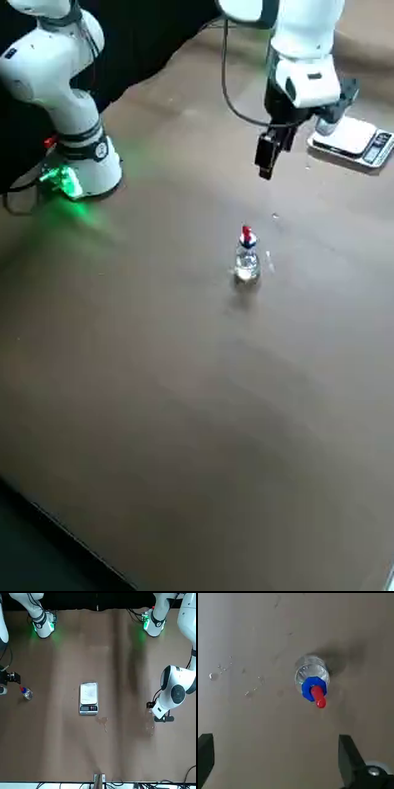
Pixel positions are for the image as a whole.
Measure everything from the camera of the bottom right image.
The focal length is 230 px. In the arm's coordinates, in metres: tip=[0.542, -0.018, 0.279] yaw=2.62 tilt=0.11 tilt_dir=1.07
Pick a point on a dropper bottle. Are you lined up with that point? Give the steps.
Dropper bottle: at (312, 681)
Going straight down, the gripper lands at: (285, 652)
Gap right in the picture ≈ 0.038 m
Gap up in the picture ≈ -0.018 m
Picture right, in the arm's axes = (cos(yaw), sin(yaw)) = (cos(2.62), sin(2.62)) = (-0.867, 0.498)
Picture up, in the arm's axes = (-sin(yaw), cos(yaw)) = (-0.498, -0.867)
Move = gap right * picture right + gap up * picture up = 0.038 * (-0.867, 0.498) + (-0.018) * (-0.498, -0.867) = (-0.024, 0.035) m
Goal = tip + move = (0.542, -0.018) + (-0.024, 0.035) = (0.518, 0.017) m
Length of the move = sqrt((-0.024)^2 + 0.035^2) = 0.042 m
Lined up (within 0.02 m)? 0.042 >= 0.02, so no
